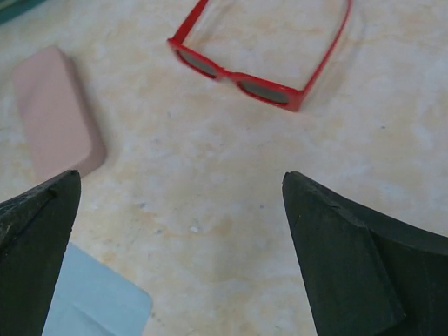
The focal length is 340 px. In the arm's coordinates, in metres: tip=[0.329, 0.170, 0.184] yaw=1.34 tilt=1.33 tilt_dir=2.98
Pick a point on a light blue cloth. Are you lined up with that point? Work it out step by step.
Light blue cloth: at (95, 303)
Spot straight below the gripper: (232, 234)
Gap right in the picture ≈ -0.127 m
Gap up in the picture ≈ -0.055 m
Picture right, in the arm's axes = (cos(yaw), sin(yaw)) = (cos(1.34), sin(1.34)) = (0.229, 0.973)
Picture up, in the arm's axes = (-sin(yaw), cos(yaw)) = (-0.973, 0.229)
Move = gap right * picture right + gap up * picture up = -0.127 * (0.229, 0.973) + (-0.055) * (-0.973, 0.229) = (0.024, -0.136) m
Goal = tip + move = (0.329, 0.170) + (0.024, -0.136) = (0.353, 0.034) m
Distance to move = sqrt(0.024^2 + (-0.136)^2) = 0.138 m
Lined up (within 0.02 m)? 0.138 >= 0.02, so no
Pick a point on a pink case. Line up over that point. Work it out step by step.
Pink case: at (62, 131)
Spot straight below the gripper: (232, 234)
Gap right in the picture ≈ -0.164 m
Gap up in the picture ≈ 0.101 m
Picture right, in the arm's axes = (cos(yaw), sin(yaw)) = (cos(1.34), sin(1.34)) = (0.229, 0.973)
Picture up, in the arm's axes = (-sin(yaw), cos(yaw)) = (-0.973, 0.229)
Move = gap right * picture right + gap up * picture up = -0.164 * (0.229, 0.973) + 0.101 * (-0.973, 0.229) = (-0.136, -0.136) m
Goal = tip + move = (0.329, 0.170) + (-0.136, -0.136) = (0.193, 0.034) m
Distance to move = sqrt((-0.136)^2 + (-0.136)^2) = 0.192 m
Lined up before moving (within 0.02 m)? 0.192 >= 0.02, so no
